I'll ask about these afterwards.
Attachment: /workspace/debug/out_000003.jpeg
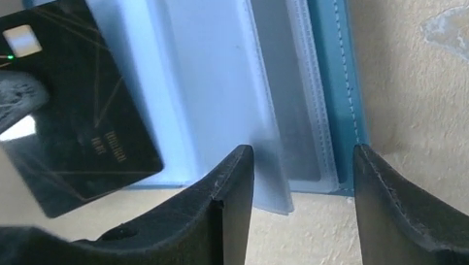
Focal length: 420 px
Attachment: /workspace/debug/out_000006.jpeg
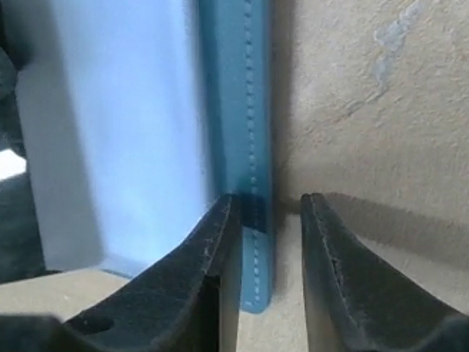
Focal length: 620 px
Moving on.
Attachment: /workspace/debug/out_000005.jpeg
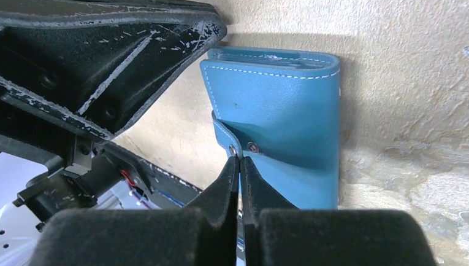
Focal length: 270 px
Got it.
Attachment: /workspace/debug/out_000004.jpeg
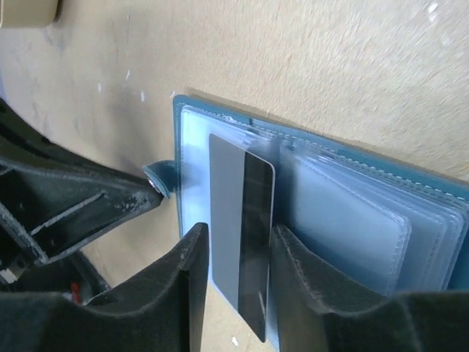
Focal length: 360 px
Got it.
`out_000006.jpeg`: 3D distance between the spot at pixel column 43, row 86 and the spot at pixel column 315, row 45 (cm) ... 7
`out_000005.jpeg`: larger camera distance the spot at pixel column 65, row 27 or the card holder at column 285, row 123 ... card holder at column 285, row 123
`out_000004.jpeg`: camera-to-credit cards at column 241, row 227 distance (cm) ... 16
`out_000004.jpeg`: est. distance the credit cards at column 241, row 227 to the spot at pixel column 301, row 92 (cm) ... 6
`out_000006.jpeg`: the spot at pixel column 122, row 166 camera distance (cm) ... 16
